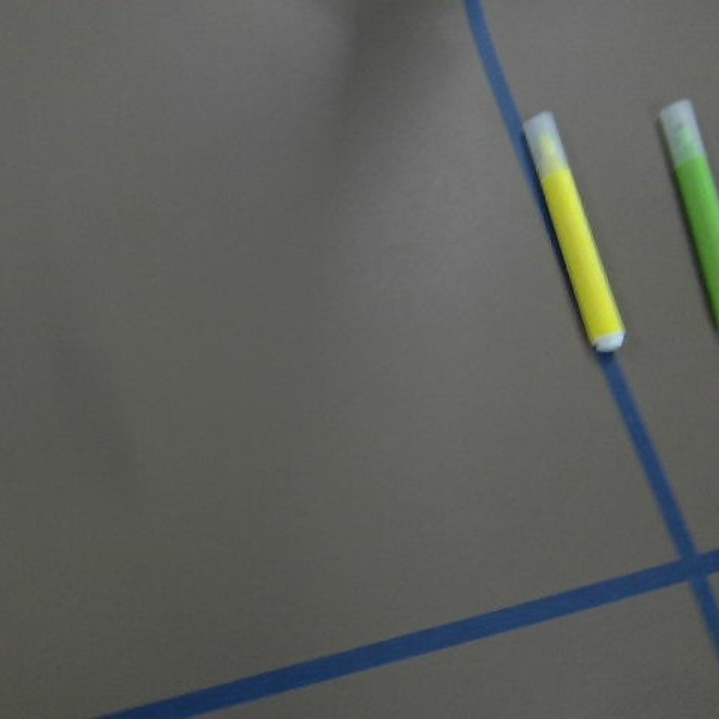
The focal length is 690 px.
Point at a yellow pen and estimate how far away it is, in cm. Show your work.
Location: (575, 240)
Edge pixels: (533, 117), (612, 351)
Size in the image = √((612 - 533)² + (351 - 117)²) = 247 px
True size ≈ 13.5 cm
Distance from the camera = focal length · true size / size in the image = 690 · 13.5 / 247 = 37.7 cm
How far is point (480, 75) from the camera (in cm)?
39.0
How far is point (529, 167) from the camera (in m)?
0.378
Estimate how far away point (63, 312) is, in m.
0.346
